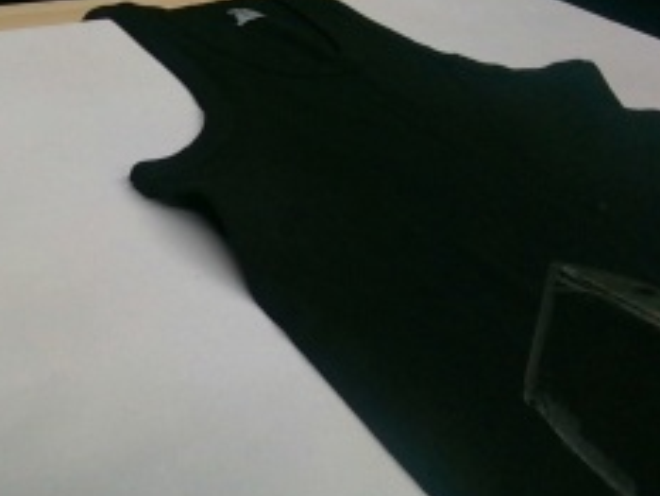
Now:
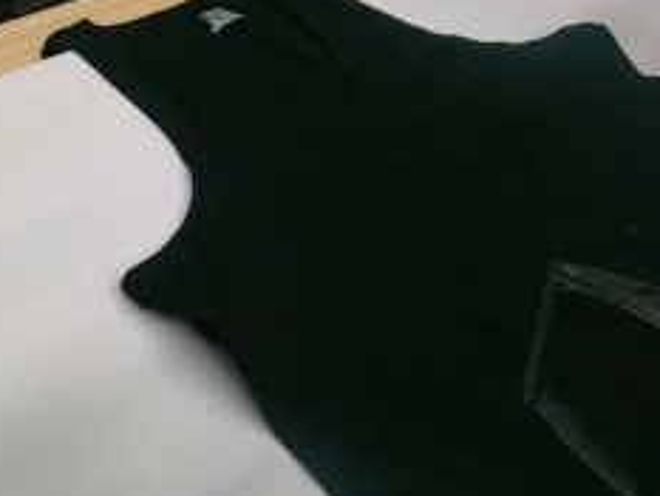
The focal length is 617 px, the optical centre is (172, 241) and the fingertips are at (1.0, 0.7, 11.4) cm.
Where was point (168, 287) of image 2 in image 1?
[172, 181]
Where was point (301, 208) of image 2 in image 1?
[302, 148]
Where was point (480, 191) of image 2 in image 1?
[468, 162]
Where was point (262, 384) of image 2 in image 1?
[248, 260]
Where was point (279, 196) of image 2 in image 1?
[282, 138]
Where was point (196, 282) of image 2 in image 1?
[199, 182]
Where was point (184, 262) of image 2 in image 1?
[190, 167]
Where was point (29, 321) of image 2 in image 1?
[40, 192]
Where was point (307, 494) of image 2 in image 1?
[284, 351]
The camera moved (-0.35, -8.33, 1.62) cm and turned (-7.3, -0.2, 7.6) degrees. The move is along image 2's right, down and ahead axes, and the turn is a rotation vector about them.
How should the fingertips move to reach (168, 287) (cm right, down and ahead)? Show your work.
Match in image 1: (172, 181)
Lens distortion: small
Without the rotation = (172, 181) rotated by (7.3, 0.2, -7.6) degrees = (161, 101)
Disparity in y = 101 − 287 = -186 px
Pixels from centre = 101 − 241 = -140 px
Depth = (focal length × move down − pixels from centre × move ahead) ÷ disparity = (617 × (-8.33) − (-140) × 1.62) ÷ (-186) = (-5139.61 − (-226.8)) ÷ (-186) = -4912.81 ÷ (-186) = 26.4 cm
Right of the camera = (x − centre x) × depth ÷ focal length = (168 − 172) × 26.4 ÷ 617 = -0.2 cm
Down from the camera = (y − centre y) × depth ÷ focal length = (287 − 241) × 26.4 ÷ 617 = 2.0 cm
From the fingertips = (right, down, depth) − fingertips = (-0.2, 2.0, 26.4) − (1.0, 0.7, 11.4) = (-1.2, 1.3, 15.0) cm
Between the fingers? no
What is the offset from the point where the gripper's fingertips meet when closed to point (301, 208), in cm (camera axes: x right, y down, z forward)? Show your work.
Match in image 1: (302, 148)
Lens distortion: small
Without the rotation = (302, 148) rotated by (7.3, 0.2, -7.6) degrees = (289, 48)
Disparity in y = 48 − 208 = -160 px
Pixels from centre = 48 − 241 = -193 px
Depth = (focal length × move down − pixels from centre × move ahead) ÷ disparity = (617 × (-8.33) − (-193) × 1.62) ÷ (-160) = (-5139.61 − (-312.66)) ÷ (-160) = -4826.95 ÷ (-160) = 30.2 cm
Right of the camera = (x − centre x) × depth ÷ focal length = (301 − 172) × 30.2 ÷ 617 = 6.3 cm
Down from the camera = (y − centre y) × depth ÷ focal length = (208 − 241) × 30.2 ÷ 617 = -1.6 cm
From the fingertips = (right, down, depth) − fingertips = (6.3, -1.6, 30.2) − (1.0, 0.7, 11.4) = (5.3, -2.3, 18.8) cm
Between the fingers? no
